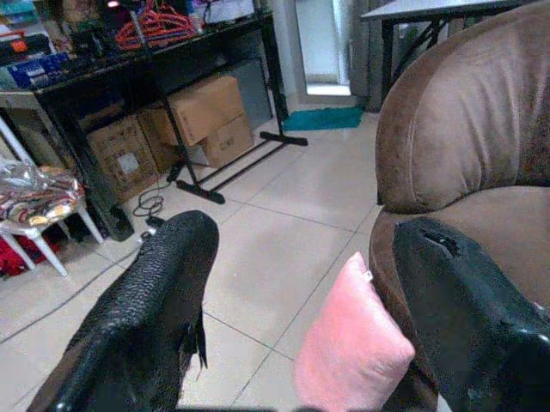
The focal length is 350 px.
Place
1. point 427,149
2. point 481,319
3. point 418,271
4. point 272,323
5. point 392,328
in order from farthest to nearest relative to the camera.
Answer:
point 272,323, point 427,149, point 392,328, point 418,271, point 481,319

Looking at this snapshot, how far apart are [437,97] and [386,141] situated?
0.13 meters

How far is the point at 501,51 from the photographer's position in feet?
2.42

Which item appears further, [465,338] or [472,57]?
[472,57]

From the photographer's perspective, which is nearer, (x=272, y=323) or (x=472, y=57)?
(x=472, y=57)

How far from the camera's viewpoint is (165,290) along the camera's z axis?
0.07 meters

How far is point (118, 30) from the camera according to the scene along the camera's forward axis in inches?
57.90

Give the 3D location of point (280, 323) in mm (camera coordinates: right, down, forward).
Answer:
(-4, 357, 1058)

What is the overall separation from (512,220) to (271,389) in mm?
688

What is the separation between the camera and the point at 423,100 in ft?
2.33

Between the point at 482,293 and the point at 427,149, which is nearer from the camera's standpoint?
the point at 482,293

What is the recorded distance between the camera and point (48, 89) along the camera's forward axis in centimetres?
121.1

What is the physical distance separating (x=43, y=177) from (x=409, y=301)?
1.49 meters

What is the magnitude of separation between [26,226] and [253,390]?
103.2 centimetres

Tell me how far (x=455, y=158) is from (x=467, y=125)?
0.07 metres

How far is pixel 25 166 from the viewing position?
48.56 inches

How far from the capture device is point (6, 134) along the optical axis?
144.2 centimetres

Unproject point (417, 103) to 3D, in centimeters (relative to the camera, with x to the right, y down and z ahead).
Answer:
(27.5, -20.8, 71.2)

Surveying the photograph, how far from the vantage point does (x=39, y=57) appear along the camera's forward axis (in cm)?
150.2

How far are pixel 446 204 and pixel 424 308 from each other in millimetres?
775

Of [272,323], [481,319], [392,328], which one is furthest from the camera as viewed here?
[272,323]

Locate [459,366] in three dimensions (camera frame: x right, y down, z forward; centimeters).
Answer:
(3.6, 3.3, 7.0)

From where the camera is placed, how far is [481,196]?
80.0 cm
